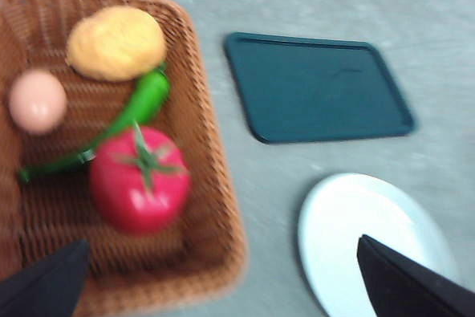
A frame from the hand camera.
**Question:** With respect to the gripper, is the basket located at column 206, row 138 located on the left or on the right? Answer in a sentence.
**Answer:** With the gripper as reference, the basket located at column 206, row 138 sits to the left.

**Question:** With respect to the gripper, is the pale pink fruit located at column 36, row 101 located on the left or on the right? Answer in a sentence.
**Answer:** With the gripper as reference, the pale pink fruit located at column 36, row 101 sits to the left.

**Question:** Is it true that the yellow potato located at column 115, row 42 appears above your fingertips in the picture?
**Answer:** Yes.

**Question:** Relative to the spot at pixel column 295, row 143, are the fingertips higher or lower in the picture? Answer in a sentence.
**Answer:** In the picture, the fingertips appear lower than the spot at pixel column 295, row 143.

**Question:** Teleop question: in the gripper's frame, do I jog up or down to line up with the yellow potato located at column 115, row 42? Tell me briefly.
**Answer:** Shift up.

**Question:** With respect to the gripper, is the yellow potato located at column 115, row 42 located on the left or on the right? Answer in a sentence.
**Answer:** With the gripper as reference, the yellow potato located at column 115, row 42 sits to the left.

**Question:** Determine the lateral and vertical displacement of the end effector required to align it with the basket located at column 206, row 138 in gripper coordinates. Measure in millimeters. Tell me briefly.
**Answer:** It's 17 millimeters to the left and 25 millimeters down.

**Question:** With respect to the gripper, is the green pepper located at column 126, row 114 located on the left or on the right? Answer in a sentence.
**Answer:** With the gripper as reference, the green pepper located at column 126, row 114 sits to the left.

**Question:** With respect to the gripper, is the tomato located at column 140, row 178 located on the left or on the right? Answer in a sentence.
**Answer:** With the gripper as reference, the tomato located at column 140, row 178 sits to the left.

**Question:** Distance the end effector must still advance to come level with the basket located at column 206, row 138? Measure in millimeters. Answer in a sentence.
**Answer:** Ignoring sideways offset, the basket located at column 206, row 138 is ahead of the fingertips along the approach axis by 206 millimeters.

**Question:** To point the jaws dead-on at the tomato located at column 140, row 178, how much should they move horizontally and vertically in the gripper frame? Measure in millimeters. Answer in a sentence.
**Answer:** Move the gripper 62 millimeters to the left and 35 millimeters down.

